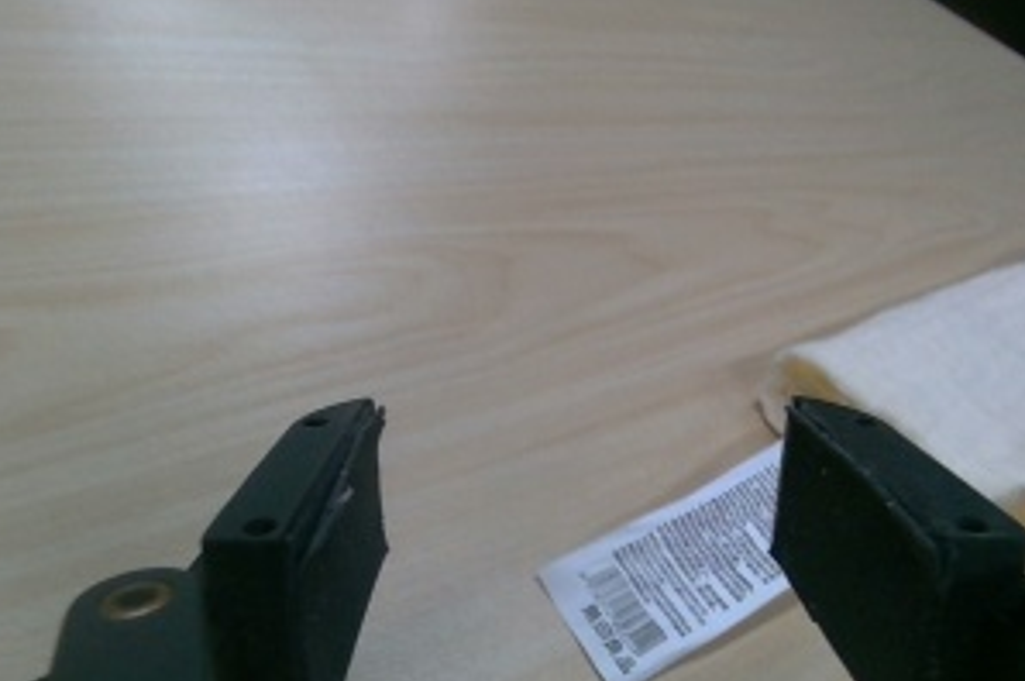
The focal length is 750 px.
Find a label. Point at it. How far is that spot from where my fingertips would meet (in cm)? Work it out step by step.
Where the fingertips would meet: at (573, 455), depth ≈ 11.4 cm
Label: at (675, 572), depth ≈ 16.8 cm
Ahead = object depth - fingertip depth = 16.8 - 11.4 = 5.4 cm
Right of the fingertips ≈ 2.8 cm
Down from the fingertips ≈ 3.0 cm
Distance = √(ahead² + right² + down²) = √(5.4² + 2.8² + 3.0²) = 6.8 cm
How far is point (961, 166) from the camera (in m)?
0.38
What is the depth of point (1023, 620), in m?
0.07
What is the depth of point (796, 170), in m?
0.32
